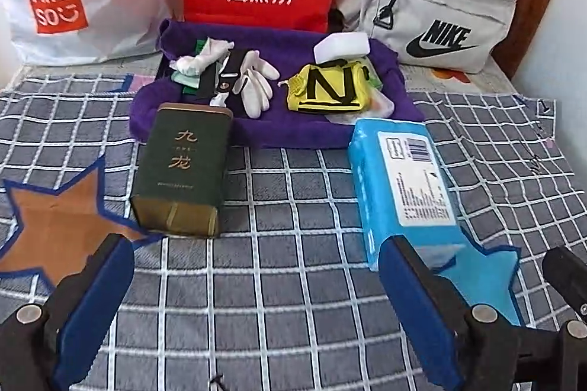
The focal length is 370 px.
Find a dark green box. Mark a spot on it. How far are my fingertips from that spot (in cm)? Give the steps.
Where the fingertips would meet: at (256, 237), depth: about 13.1 cm
Dark green box: at (183, 175), depth: about 31.0 cm
Ahead = object depth - fingertip depth = 31.0 - 13.1 = 17.9 cm
Right of the fingertips: about -6.3 cm
Down from the fingertips: about -0.6 cm
Straight-line distance = sqrt(ahead^2 + right^2 + down^2) = sqrt(17.9^2 + (-6.3)^2 + (-0.6)^2) = 19.0 cm
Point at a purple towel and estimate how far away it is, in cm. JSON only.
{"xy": [298, 131], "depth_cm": 40.1}
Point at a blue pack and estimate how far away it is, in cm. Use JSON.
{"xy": [407, 186], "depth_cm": 32.8}
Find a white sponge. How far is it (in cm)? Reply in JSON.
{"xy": [343, 44], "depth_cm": 43.1}
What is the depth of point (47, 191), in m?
0.34
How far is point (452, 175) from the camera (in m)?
0.42
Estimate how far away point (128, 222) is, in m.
0.34
